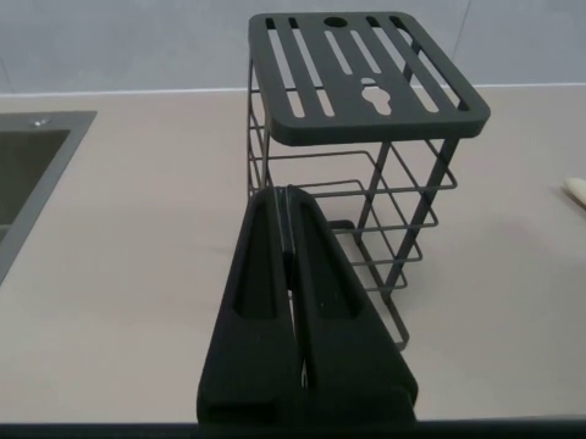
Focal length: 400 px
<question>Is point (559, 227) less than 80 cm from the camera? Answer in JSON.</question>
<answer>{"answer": true}</answer>
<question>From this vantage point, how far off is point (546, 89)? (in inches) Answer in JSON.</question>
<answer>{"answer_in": 29.9}</answer>
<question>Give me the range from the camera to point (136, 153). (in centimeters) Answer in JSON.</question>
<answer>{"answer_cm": 50.9}</answer>
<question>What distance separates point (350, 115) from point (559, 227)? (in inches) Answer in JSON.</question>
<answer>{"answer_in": 15.0}</answer>
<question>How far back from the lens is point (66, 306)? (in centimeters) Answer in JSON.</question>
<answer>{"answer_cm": 32.2}</answer>
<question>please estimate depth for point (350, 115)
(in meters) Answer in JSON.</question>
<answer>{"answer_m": 0.183}</answer>
